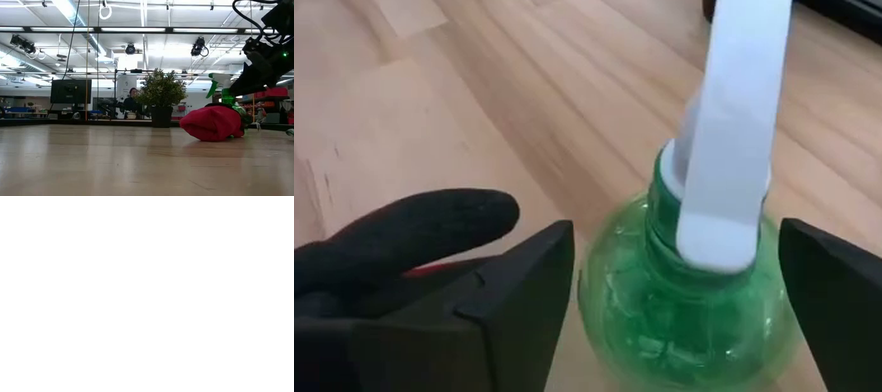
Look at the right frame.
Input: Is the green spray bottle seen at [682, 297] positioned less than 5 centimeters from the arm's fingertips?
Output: Yes
